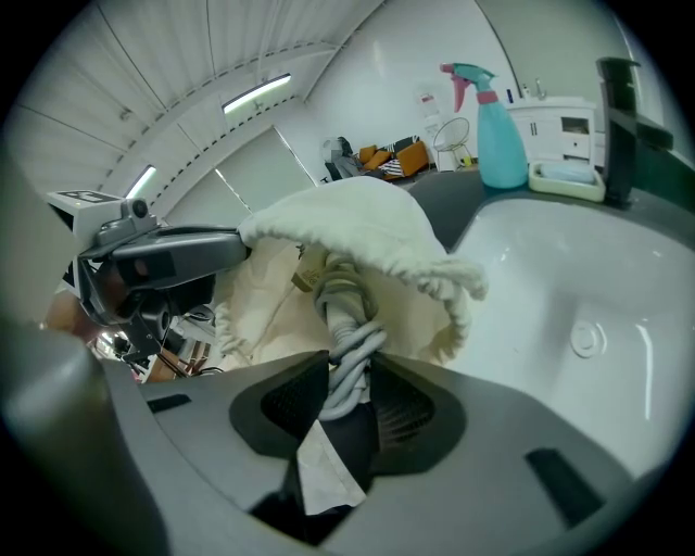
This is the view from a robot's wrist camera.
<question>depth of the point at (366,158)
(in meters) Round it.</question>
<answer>Approx. 3.1 meters</answer>
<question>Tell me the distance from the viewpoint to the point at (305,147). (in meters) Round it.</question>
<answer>Approx. 3.5 meters</answer>
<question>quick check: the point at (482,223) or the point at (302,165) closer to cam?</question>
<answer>The point at (482,223)</answer>
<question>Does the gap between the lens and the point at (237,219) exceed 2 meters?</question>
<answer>Yes</answer>
